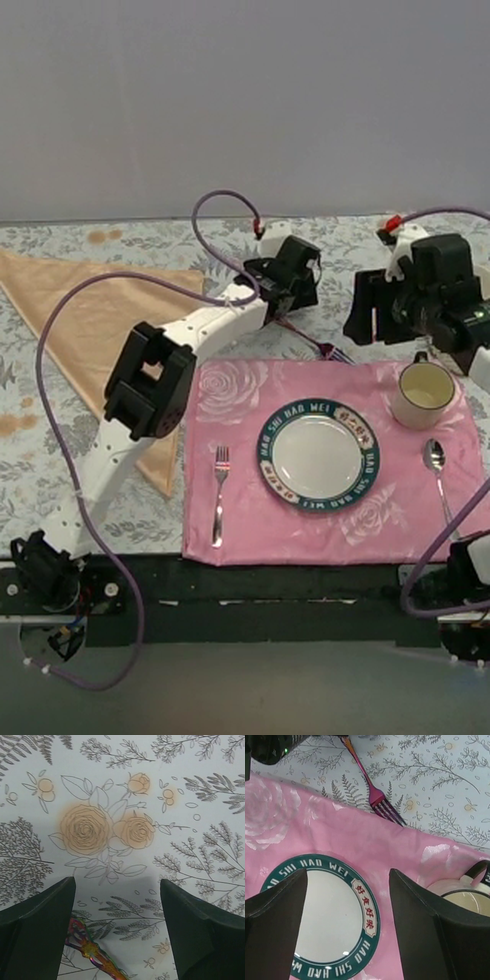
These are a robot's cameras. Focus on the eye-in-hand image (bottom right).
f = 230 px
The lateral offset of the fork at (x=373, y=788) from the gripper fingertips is 0.036 m to the right.
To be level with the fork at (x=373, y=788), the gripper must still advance 0.195 m.
